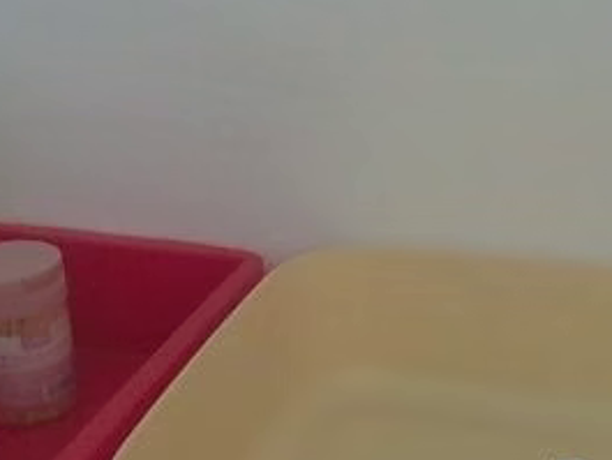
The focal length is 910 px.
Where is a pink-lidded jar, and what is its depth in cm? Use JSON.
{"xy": [10, 283], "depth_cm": 40.8}
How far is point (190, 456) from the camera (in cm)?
34.9
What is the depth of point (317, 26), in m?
0.42
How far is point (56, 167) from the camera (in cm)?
49.5
